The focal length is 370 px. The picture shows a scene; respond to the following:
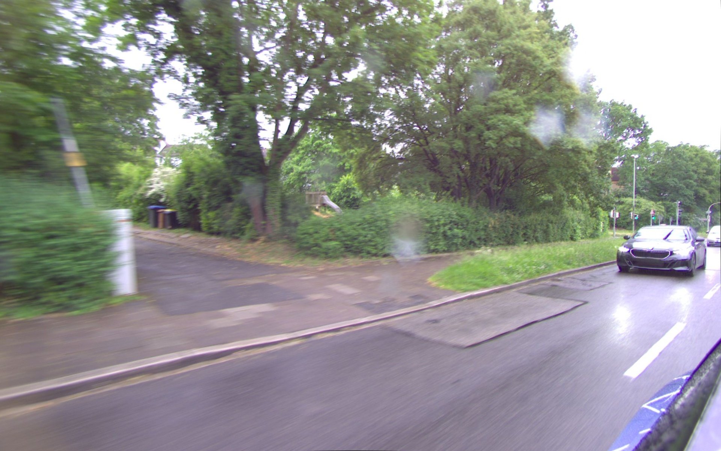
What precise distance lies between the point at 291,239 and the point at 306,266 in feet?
10.5

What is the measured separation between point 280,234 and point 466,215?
7.07 metres

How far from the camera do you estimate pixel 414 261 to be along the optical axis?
11411 millimetres

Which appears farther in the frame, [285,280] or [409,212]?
[409,212]

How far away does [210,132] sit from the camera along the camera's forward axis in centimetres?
1252

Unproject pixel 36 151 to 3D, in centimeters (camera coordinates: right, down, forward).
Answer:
(-622, -131, 726)

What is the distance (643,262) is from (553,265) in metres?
3.02

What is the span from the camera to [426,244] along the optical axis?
13207mm

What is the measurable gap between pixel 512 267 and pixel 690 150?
82976mm

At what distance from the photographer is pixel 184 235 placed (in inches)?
635

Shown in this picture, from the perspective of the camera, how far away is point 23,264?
4.88 meters

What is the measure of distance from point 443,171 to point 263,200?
9.61 metres

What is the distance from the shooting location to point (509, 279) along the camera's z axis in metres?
8.94

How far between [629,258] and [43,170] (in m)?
15.3

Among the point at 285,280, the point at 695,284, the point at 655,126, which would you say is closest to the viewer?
the point at 285,280

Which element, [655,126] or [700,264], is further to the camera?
[655,126]

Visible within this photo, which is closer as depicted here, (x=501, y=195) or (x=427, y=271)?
(x=427, y=271)

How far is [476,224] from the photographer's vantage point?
15297 mm

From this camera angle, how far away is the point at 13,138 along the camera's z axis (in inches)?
282

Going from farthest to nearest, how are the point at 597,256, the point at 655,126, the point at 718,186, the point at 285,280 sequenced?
1. the point at 718,186
2. the point at 655,126
3. the point at 597,256
4. the point at 285,280

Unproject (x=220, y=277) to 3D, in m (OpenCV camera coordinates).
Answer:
(-3.05, 1.21, 8.41)

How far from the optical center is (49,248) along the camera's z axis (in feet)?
16.4

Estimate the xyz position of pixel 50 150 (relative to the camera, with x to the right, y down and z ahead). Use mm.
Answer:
(-6465, -1441, 7911)
